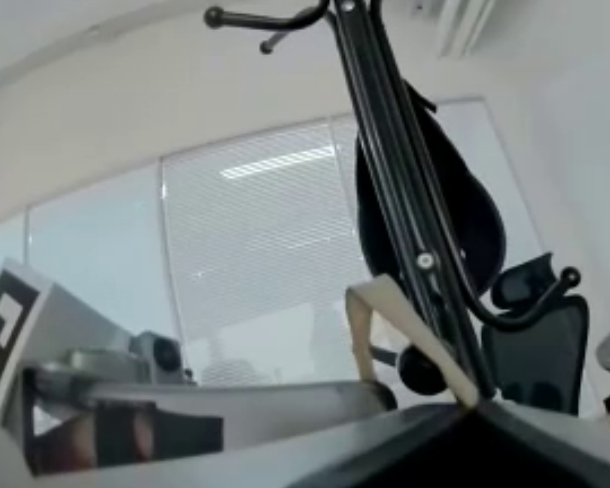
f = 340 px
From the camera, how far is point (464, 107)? About 202 centimeters
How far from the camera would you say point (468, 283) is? About 23 centimeters
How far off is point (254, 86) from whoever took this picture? About 224 centimeters
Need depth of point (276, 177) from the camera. About 208 centimeters
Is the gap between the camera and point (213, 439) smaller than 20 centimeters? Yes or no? Yes
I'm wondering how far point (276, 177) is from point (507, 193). About 142 centimeters
